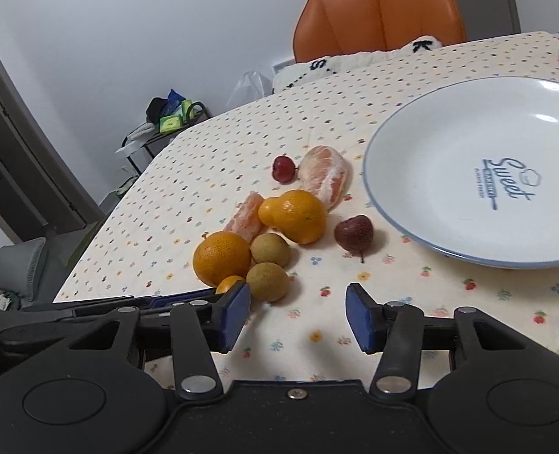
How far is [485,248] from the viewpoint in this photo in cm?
16.4

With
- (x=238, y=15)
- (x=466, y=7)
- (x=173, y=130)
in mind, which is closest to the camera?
(x=466, y=7)

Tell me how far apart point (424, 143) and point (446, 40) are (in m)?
0.484

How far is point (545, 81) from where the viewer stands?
7.41 inches

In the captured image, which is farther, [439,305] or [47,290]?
[47,290]

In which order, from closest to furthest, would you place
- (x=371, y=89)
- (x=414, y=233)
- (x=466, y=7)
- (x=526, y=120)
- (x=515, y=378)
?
(x=515, y=378), (x=414, y=233), (x=526, y=120), (x=371, y=89), (x=466, y=7)

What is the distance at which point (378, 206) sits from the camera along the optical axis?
18.2 cm

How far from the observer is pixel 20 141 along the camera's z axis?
2.147 m

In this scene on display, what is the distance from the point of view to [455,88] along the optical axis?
242mm

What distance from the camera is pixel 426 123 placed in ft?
0.807

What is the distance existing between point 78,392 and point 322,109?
0.421m

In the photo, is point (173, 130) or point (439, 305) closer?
point (439, 305)

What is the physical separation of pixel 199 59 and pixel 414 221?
190.4 cm

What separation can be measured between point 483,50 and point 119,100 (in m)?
2.267

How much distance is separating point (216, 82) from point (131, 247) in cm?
171.0

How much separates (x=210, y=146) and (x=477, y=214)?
401 millimetres

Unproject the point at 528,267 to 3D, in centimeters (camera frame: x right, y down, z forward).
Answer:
(10.7, 1.9, 11.3)

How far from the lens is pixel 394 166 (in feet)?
0.742

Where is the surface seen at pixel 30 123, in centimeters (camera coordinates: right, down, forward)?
(-207.1, -80.5, 206.4)

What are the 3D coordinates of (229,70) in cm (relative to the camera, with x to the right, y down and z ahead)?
(-29.6, -89.3, 174.8)

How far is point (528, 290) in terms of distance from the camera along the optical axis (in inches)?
5.48

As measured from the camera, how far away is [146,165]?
7.188 ft

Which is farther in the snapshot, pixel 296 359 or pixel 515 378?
pixel 296 359
